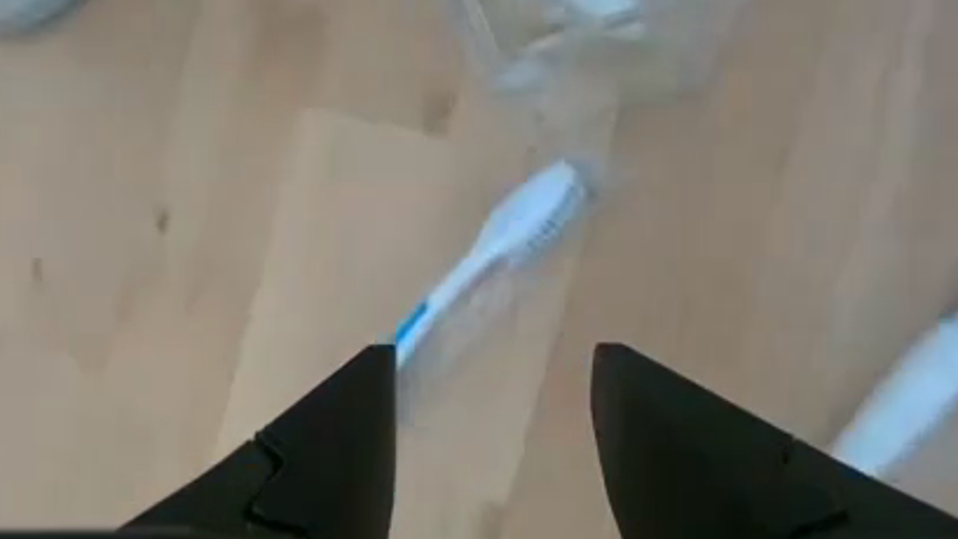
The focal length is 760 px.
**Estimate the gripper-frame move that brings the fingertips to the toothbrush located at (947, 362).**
right: 126 millimetres, down: 41 millimetres, forward: 76 millimetres

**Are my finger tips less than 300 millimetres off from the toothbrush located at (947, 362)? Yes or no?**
yes

